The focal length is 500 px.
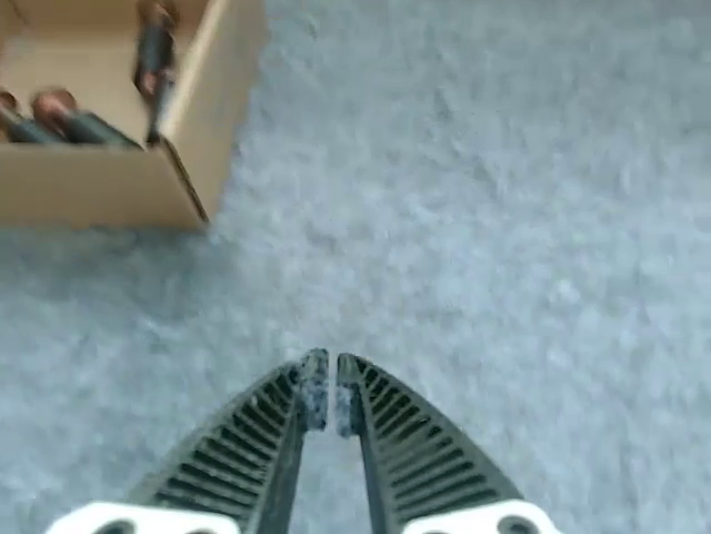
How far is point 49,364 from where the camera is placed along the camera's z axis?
0.604ft

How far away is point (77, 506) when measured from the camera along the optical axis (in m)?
0.16

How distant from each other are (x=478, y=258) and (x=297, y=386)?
0.12 meters

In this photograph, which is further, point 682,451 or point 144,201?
point 144,201

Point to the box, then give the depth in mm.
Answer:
[89,199], 201 mm

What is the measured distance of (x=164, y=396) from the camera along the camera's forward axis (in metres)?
0.18

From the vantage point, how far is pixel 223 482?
83 millimetres

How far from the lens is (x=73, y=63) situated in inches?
10.84

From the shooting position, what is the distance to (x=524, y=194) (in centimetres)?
22.1

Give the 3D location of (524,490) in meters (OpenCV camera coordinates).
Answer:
(0.049, 0.070, 0.158)

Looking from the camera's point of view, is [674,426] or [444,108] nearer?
[674,426]

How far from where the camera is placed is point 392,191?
22.4 cm

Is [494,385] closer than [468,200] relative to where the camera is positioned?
Yes

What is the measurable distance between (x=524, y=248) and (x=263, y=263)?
10.7cm

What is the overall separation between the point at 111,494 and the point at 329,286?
0.10m

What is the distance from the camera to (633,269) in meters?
0.20

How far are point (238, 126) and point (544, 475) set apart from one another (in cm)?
20.1

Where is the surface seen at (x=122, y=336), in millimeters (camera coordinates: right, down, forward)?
(-92, 26, 189)
